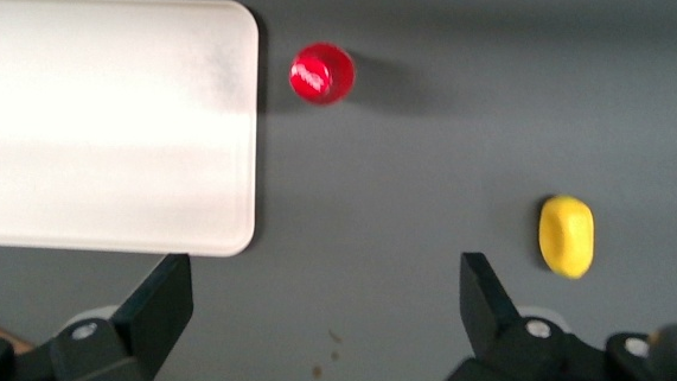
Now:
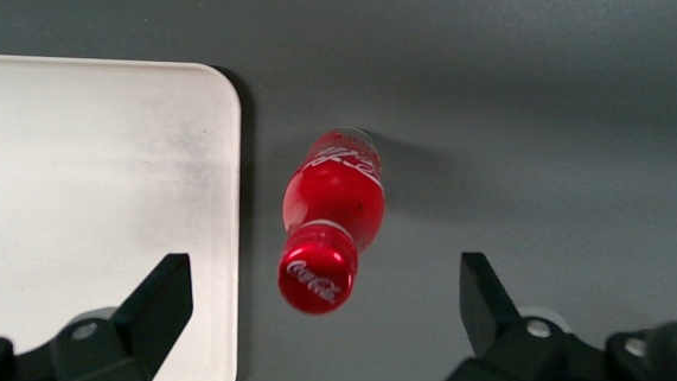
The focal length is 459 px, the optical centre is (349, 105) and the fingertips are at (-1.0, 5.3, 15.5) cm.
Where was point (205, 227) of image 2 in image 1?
[232, 119]
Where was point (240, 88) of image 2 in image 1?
[258, 19]
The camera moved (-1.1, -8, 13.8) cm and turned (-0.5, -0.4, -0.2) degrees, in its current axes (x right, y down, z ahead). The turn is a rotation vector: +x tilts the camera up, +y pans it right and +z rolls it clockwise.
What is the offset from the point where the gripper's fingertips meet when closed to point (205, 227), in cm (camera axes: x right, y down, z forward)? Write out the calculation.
In image 1: (232, 119)
Lens distortion: small
With the camera's turn undone = (232, 119) rotated by (0.5, 0.4, 0.2) degrees = (235, 115)
Parallax in y = 115 − 227 = -112 px
Pixels from centre = 115 − 105 = 10 px
Depth = (focal length × move down − pixels from centre × move ahead) / parallax = (459 × (-8) − 10 × 13.8) / (-112) = (-3672 − 138) / (-112) = -3810 / (-112) = 34.0 cm
Right of the camera = (x − centre x) × depth / focal length = (205 − 349) × 34.0 / 459 = -10.7 cm
Down from the camera = (y − centre y) × depth / focal length = (227 − 105) × 34.0 / 459 = 9.0 cm
Offset = (right, down, depth) − fingertips = (-10.7, 9.0, 34.0) − (-1.0, 5.3, 15.5) = (-9.7, 3.7, 18.5) cm
Would the fingertips close on that exact spot? no
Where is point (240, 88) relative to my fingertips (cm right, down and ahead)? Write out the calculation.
In image 1: (258, 19)
Lens distortion: small
With the camera's turn undone = (258, 19) rotated by (0.5, 0.4, 0.2) degrees = (261, 15)
Parallax in y = 15 − 88 = -73 px
Pixels from centre = 15 − 105 = -90 px
Depth = (focal length × move down − pixels from centre × move ahead) / parallax = (459 × (-8) − (-90) × 13.8) / (-73) = (-3672 − (-1242)) / (-73) = -2430 / (-73) = 33.3 cm
Right of the camera = (x − centre x) × depth / focal length = (240 − 349) × 33.3 / 459 = -7.9 cm
Down from the camera = (y − centre y) × depth / focal length = (88 − 105) × 33.3 / 459 = -1.2 cm
Offset = (right, down, depth) − fingertips = (-7.9, -1.2, 33.3) − (-1.0, 5.3, 15.5) = (-6.9, -6.5, 17.8) cm
Would the fingertips close on that exact spot? no
